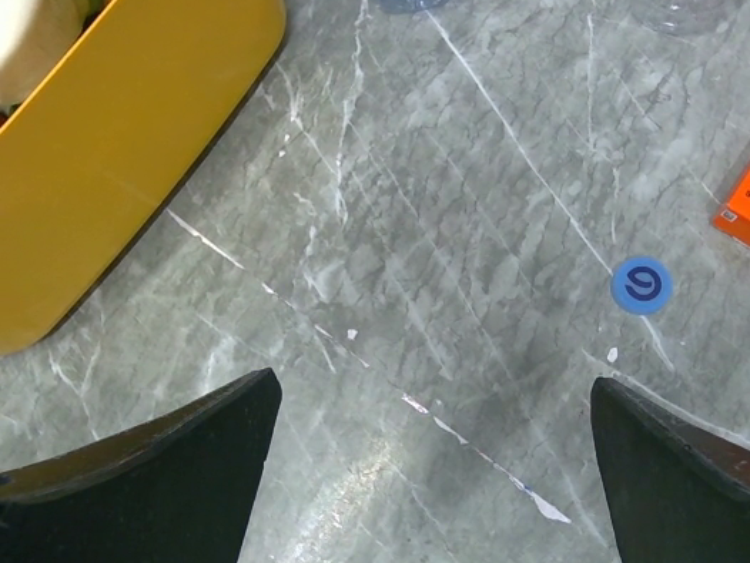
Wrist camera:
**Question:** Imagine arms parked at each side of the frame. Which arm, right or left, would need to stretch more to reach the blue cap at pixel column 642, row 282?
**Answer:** Left.

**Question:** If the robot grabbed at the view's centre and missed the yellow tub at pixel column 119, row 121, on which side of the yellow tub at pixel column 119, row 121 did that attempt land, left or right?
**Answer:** Right.

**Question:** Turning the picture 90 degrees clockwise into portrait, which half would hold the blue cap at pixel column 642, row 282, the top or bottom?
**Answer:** Bottom.

